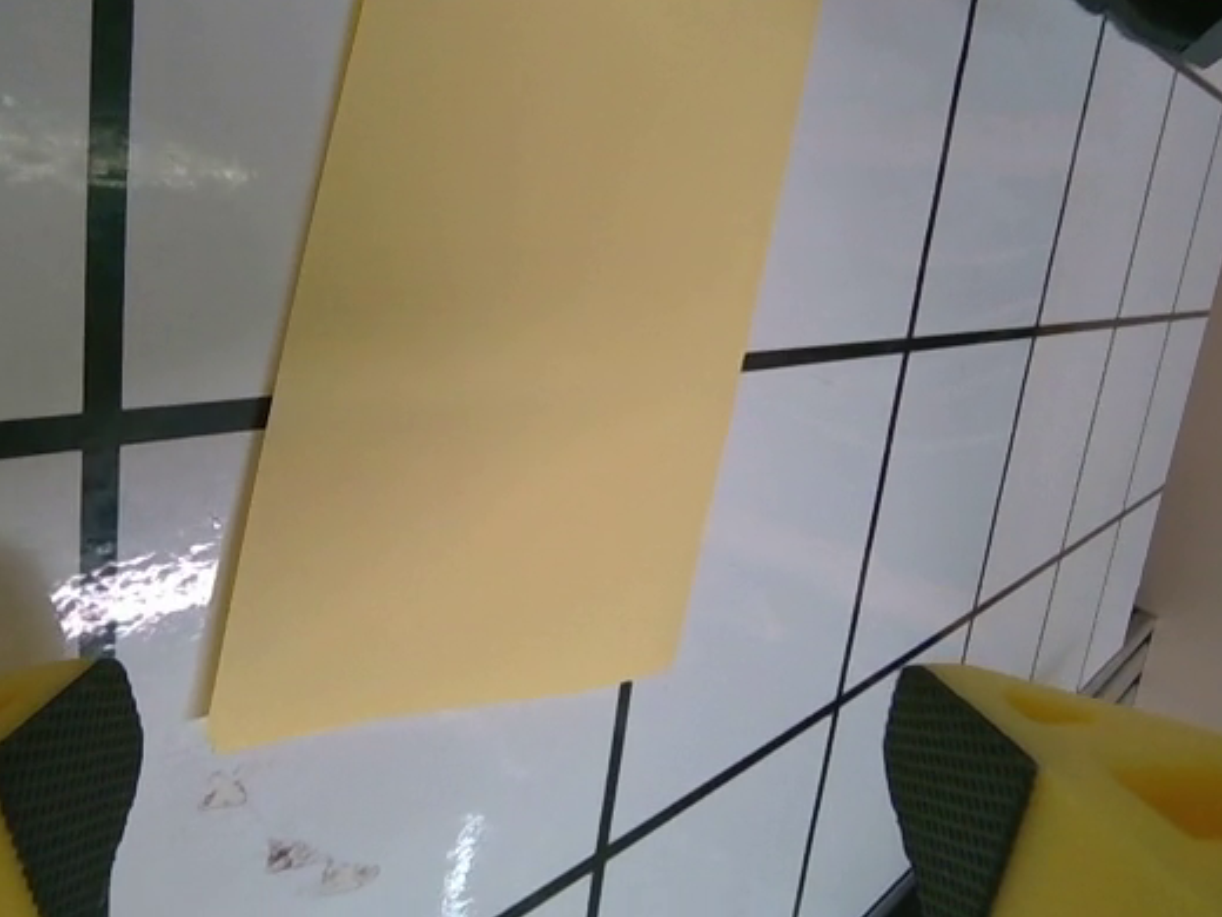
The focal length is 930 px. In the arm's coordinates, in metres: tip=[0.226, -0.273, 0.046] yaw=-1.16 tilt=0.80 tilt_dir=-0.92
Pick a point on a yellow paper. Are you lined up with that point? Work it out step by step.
Yellow paper: pixel (546, 201)
Going straight down, the gripper lands at: (303, 572)
Offset right in the image ≈ 0.043 m
Offset up in the image ≈ 0.044 m
Image right, in the arm's axes = (cos(yaw), sin(yaw)) = (cos(-1.16), sin(-1.16)) = (0.399, -0.917)
Image up, in the arm's axes = (-sin(yaw), cos(yaw)) = (0.917, 0.399)
Move = offset right * image right + offset up * image up = 0.043 * (0.399, -0.917) + 0.044 * (0.917, 0.399) = (0.058, -0.022) m
Target = tip + move = (0.226, -0.273) + (0.058, -0.022) = (0.284, -0.295) m
Length of the move = sqrt(0.058^2 + (-0.022)^2) = 0.062 m
Lined up (within 0.02 m)? 0.062 >= 0.02, so no
